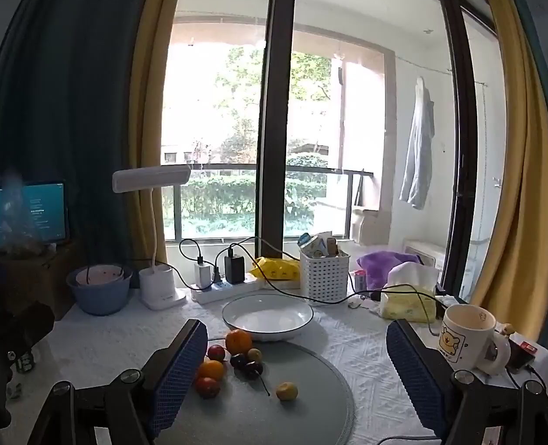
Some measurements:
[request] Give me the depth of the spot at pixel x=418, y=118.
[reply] 1469 mm.
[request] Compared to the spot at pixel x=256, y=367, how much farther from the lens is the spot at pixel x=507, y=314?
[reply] 387 mm.
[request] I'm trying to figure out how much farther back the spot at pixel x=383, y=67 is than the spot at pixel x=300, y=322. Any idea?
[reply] 1424 mm.
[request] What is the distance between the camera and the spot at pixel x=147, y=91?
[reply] 512 mm.
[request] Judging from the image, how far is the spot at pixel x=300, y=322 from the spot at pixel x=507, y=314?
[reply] 923 mm.
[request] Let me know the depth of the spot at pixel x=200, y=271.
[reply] 614 mm.
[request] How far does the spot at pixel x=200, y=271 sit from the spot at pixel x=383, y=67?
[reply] 2251 mm.
